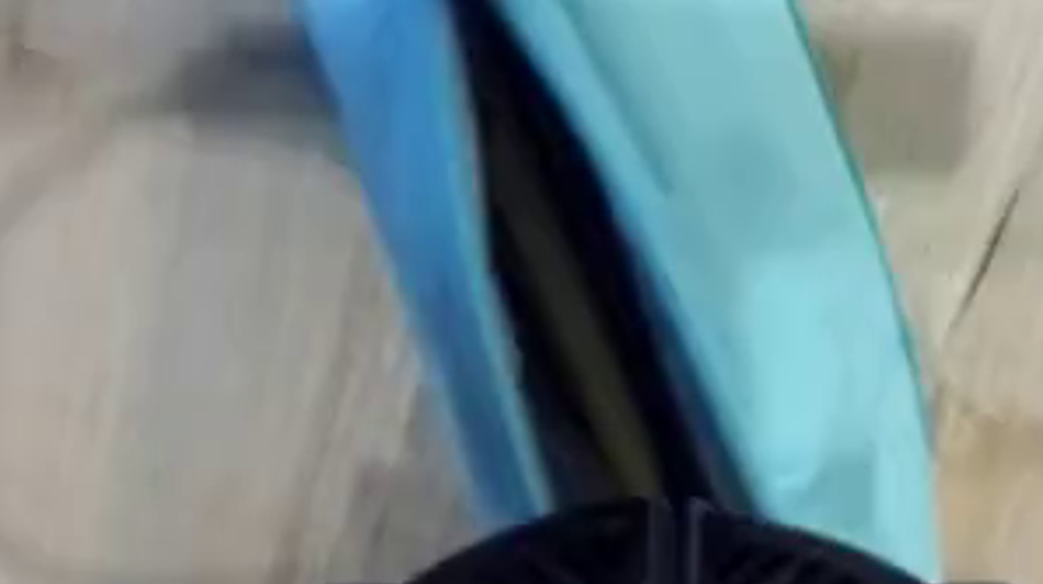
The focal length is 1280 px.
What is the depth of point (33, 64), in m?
0.260
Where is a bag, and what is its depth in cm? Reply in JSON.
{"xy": [607, 173], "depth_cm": 19.2}
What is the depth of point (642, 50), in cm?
18.9
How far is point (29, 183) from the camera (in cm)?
26.7
